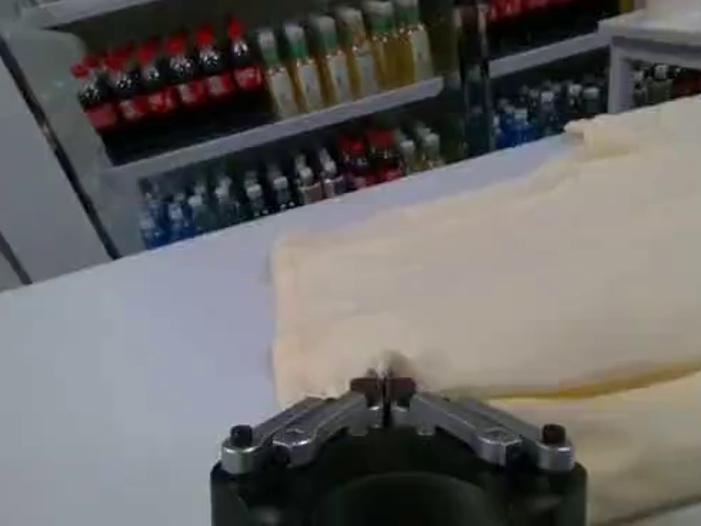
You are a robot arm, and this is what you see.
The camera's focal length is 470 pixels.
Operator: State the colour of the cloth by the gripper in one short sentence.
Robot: The cloth is cream.
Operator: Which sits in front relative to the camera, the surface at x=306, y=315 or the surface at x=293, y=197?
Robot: the surface at x=306, y=315
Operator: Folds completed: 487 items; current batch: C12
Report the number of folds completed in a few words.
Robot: 487 items
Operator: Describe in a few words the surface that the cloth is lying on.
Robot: A smooth white tabletop
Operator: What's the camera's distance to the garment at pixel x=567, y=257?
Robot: 318mm
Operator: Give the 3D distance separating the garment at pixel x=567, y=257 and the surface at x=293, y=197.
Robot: 1060mm
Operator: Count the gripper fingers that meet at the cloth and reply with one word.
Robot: Two
